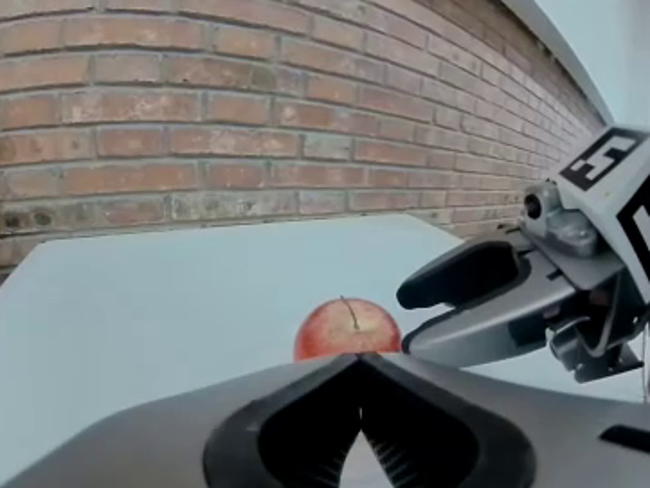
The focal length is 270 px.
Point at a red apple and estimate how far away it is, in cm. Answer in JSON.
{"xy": [344, 325], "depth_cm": 17.6}
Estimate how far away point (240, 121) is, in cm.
44.6
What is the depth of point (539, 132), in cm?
107.8
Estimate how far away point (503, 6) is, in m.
0.692
